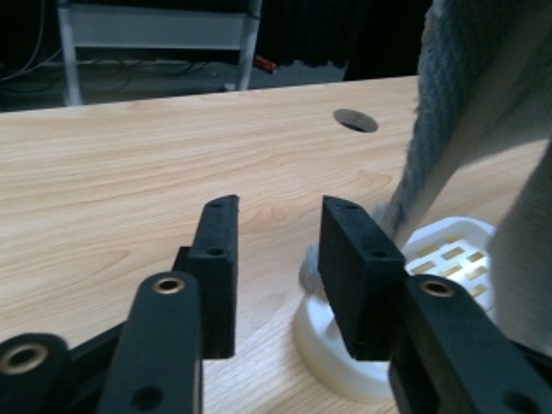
How far away from the viewer does the point at (x=406, y=287) sit? Tell me briefly. Answer: Depth: 7.2 cm.
How far away from the viewer does the point at (x=206, y=397) sit? Tell me briefly. Answer: Depth: 16.2 cm.
How far away from the viewer does the point at (x=56, y=199) sit? Tell me briefly. Answer: Depth: 22.6 cm.
How far away from the viewer does the point at (x=447, y=266) sit? Tell me briefly. Answer: Depth: 24.6 cm.
How far away from the viewer does the point at (x=318, y=90) sit? Tell me briefly. Answer: Depth: 45.0 cm.
How far away from the viewer does the point at (x=126, y=202) sit? Tell me briefly. Answer: Depth: 23.9 cm.
What's the distance to the point at (x=43, y=99) from the camera position? Answer in a sentence. Answer: The depth is 142.4 cm.
How far apart, point to point, are the point at (x=206, y=397) and the point at (x=318, y=90)? Tell me briefly. Answer: Roughly 37.2 cm in a straight line.
